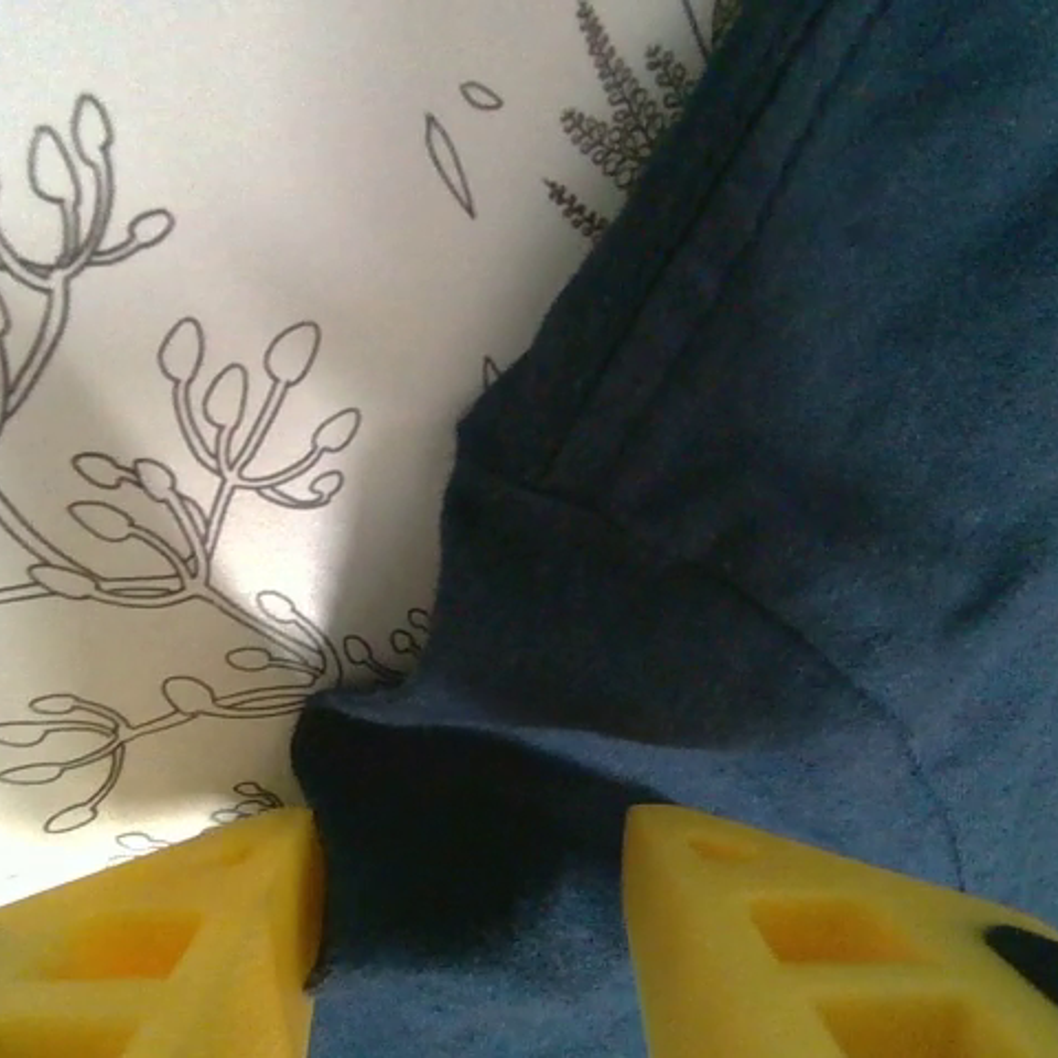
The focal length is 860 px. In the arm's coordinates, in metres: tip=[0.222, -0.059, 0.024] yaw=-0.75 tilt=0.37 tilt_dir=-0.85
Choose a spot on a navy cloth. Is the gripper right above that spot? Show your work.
Navy cloth: pixel (801, 508)
Spot straight below the gripper: (464, 821)
Error right in the picture ≈ 0.039 m
Error up in the picture ≈ 0.033 m
Picture right, in the arm's axes = (cos(yaw), sin(yaw)) = (cos(-0.75), sin(-0.75)) = (0.732, -0.682)
Picture up, in the arm's axes = (-sin(yaw), cos(yaw)) = (0.682, 0.732)
Move = error right × picture right + error up × picture up = 0.039 × (0.732, -0.682) + 0.033 × (0.682, 0.732) = (0.051, -0.002) m
New position = tip + move = (0.222, -0.059) + (0.051, -0.002) = (0.273, -0.061) m
Length of the move = √(0.051² + (-0.002)²) = 0.051 m
Lined up (within 0.02 m)? 0.051 ≥ 0.02, so no
